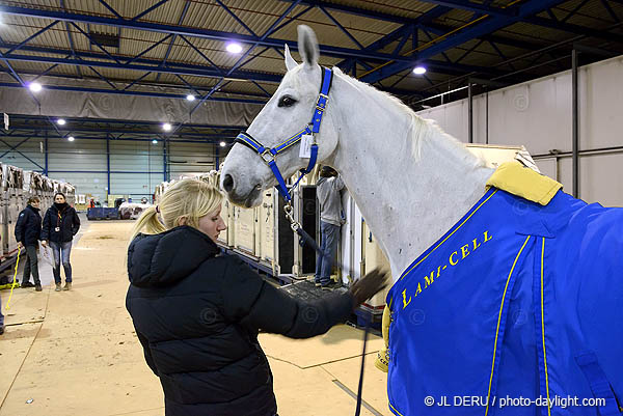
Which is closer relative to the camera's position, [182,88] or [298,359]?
[298,359]

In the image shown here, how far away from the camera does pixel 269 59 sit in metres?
12.3

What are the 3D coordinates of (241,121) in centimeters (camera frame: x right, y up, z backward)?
(-310, 381, -1705)

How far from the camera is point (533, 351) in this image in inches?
41.8

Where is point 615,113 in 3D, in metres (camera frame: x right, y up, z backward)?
(4.48, 1.39, -5.68)

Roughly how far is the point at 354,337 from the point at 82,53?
446 inches

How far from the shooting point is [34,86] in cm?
1255

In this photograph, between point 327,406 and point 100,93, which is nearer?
point 327,406

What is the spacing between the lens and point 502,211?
1.19 meters

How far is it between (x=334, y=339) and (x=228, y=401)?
330cm

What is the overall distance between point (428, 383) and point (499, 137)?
24.4 ft

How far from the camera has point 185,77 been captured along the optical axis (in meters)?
14.8

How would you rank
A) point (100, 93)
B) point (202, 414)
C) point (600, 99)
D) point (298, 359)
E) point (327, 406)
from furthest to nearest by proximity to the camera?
point (100, 93), point (600, 99), point (298, 359), point (327, 406), point (202, 414)

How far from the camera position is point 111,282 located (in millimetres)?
7855

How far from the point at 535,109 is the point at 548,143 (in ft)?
2.22

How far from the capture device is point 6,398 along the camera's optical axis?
124 inches

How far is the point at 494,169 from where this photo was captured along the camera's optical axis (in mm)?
1378

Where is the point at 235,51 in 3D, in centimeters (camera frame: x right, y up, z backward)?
(-200, 411, -1011)

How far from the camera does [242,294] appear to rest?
1.24 m

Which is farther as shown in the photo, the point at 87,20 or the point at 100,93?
the point at 100,93

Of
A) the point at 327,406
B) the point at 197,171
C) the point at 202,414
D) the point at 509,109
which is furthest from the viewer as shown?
the point at 197,171

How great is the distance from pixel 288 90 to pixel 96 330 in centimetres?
480

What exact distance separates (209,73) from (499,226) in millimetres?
12567
